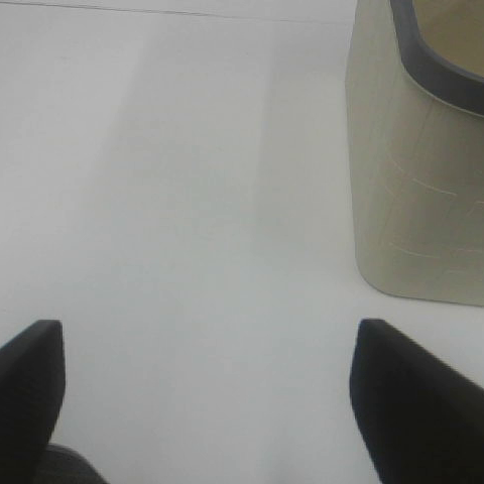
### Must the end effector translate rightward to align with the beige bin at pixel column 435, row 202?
Yep

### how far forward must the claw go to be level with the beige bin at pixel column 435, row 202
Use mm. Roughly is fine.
183

